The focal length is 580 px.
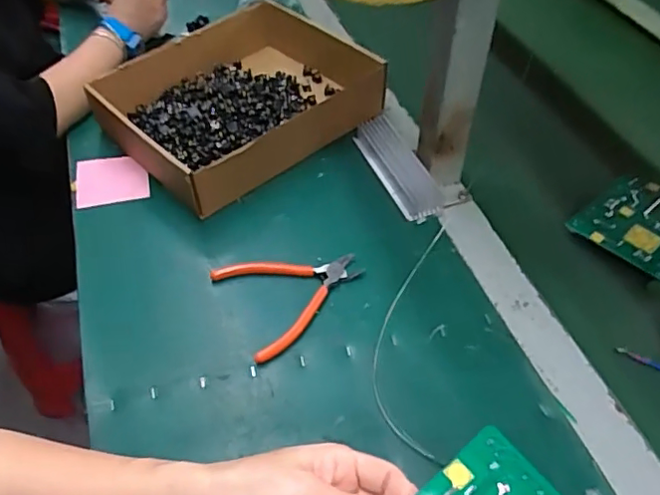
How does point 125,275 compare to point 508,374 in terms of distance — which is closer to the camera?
point 508,374

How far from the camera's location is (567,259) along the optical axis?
61.5cm

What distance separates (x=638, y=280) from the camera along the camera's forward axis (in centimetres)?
58.5

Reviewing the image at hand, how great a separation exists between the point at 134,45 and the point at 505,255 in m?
0.567

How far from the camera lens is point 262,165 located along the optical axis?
0.663 m

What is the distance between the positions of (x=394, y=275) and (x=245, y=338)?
167 mm

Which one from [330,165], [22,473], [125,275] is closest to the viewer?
[22,473]

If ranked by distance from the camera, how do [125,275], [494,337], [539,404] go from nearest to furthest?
[539,404] < [494,337] < [125,275]

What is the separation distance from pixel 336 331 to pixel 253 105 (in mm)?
332

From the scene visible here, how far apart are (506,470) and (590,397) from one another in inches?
9.72

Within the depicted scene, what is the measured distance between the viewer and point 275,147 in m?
0.659

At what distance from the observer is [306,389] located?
1.697 ft

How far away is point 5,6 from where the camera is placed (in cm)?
81.9

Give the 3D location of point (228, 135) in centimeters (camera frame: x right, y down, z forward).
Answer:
(-12.3, -13.3, 70.4)

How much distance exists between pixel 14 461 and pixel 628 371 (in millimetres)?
496

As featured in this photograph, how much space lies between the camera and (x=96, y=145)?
0.730 metres

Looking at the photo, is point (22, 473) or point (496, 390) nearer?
point (22, 473)

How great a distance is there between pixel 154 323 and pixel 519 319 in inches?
13.95

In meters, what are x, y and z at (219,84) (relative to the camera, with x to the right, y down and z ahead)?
(-0.144, -0.208, 0.758)

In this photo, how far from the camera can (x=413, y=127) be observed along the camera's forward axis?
754 mm

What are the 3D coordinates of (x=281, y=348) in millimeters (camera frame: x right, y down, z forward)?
(-46, 95, 537)

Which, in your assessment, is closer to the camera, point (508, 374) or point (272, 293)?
point (508, 374)

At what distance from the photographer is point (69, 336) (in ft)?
5.292
